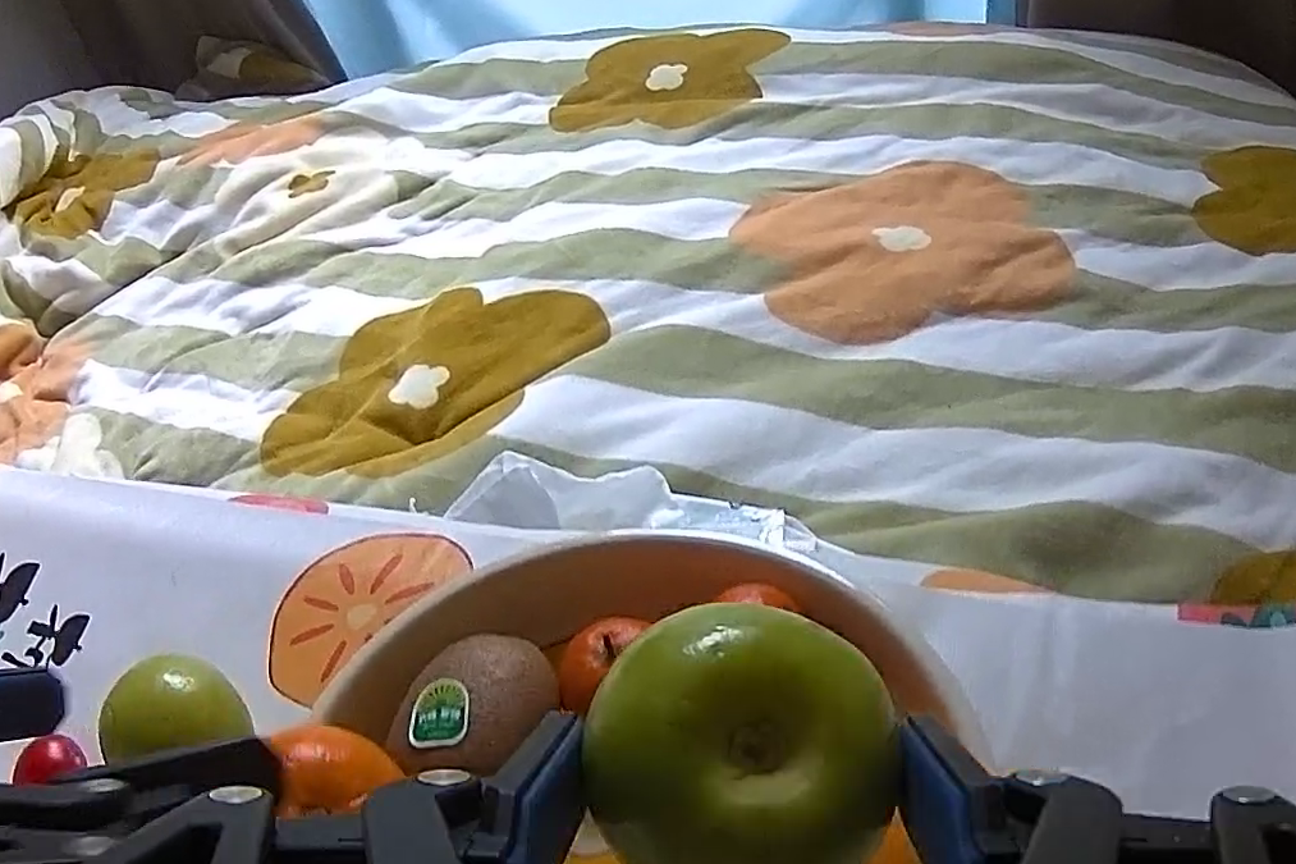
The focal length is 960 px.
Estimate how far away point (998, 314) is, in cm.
70.4
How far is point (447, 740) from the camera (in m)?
0.243
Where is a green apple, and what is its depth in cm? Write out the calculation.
Pixel: (738, 752)
Opposite edges: (598, 690), (882, 832)
Size in the image = √((882 - 598)² + (832 - 690)²) = 318 px
Real size ≈ 4.3 cm
Distance = focal length · real size / size in the image = 960 · 4.3 / 318 = 13.0 cm
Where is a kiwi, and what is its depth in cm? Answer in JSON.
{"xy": [482, 694], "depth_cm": 25.3}
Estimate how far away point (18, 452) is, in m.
0.798
